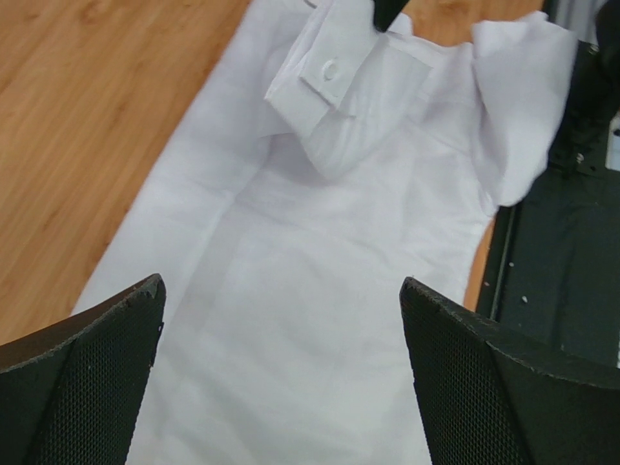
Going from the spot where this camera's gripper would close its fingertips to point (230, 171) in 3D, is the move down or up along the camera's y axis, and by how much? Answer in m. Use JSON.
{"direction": "up", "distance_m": 0.087}

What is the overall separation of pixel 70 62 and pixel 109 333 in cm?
52.0

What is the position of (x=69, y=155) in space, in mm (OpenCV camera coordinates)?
(-268, -85, 449)

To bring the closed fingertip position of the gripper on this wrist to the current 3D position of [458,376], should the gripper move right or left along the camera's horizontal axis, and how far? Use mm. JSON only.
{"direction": "right", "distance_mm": 46}

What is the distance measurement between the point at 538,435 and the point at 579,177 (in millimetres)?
513

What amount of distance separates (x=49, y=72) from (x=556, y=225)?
2.011 feet

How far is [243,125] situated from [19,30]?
1.047 ft

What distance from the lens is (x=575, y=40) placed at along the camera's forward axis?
48.3cm

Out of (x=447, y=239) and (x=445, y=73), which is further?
(x=445, y=73)

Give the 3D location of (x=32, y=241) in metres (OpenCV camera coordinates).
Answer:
(-0.285, 0.009, 0.411)

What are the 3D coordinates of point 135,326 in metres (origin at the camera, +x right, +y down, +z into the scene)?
(-0.050, 0.027, 0.116)

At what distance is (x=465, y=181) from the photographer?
1.592 ft

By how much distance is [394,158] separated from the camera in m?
0.49

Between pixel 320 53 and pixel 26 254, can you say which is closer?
pixel 320 53

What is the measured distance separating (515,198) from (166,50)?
0.45m

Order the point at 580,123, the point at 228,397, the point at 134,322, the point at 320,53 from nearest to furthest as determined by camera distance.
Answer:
the point at 134,322 < the point at 320,53 < the point at 228,397 < the point at 580,123

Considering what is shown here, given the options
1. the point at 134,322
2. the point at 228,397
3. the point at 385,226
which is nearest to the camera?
the point at 134,322

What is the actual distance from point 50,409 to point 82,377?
0.01 m

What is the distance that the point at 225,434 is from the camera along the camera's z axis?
36.7cm

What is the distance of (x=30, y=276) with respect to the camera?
39.8 centimetres

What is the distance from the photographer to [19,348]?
0.08 m

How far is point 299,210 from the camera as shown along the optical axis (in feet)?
1.49

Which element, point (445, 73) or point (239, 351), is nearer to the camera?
point (239, 351)

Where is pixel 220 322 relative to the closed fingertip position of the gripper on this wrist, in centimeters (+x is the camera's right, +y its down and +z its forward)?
(-7.7, 6.7, 25.3)

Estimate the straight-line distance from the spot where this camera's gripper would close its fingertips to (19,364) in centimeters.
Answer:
8.9

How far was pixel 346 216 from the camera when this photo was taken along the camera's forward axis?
456 mm

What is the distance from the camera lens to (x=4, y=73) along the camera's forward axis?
480 mm
